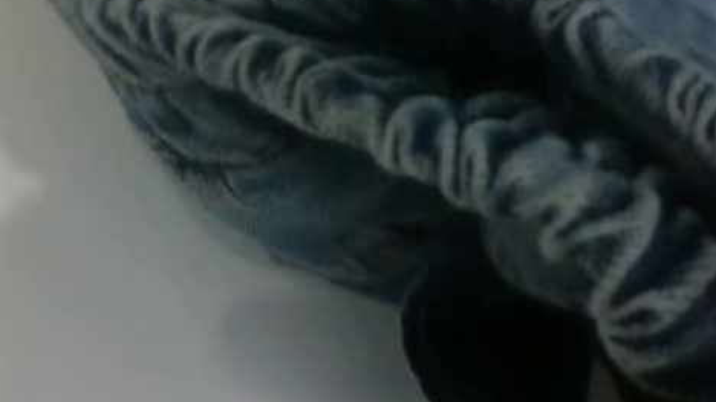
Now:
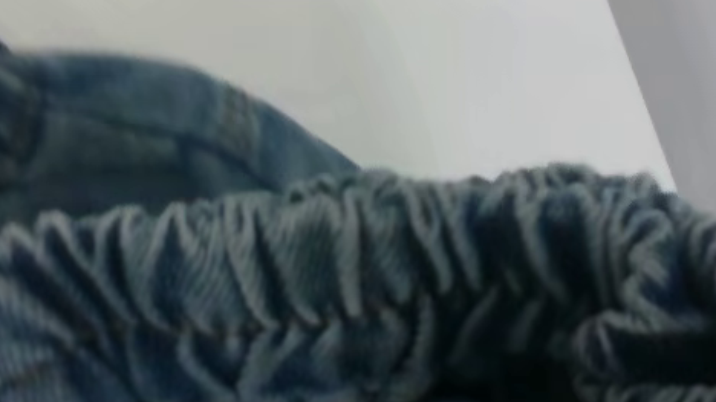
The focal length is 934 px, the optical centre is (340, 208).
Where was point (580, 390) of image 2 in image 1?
on the gripper
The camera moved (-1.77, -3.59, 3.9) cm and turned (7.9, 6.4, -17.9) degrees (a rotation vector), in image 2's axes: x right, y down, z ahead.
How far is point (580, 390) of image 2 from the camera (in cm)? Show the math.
Match in image 1: it moves with the camera, so can't triangulate
Estimated depth ≈ 11.5 cm
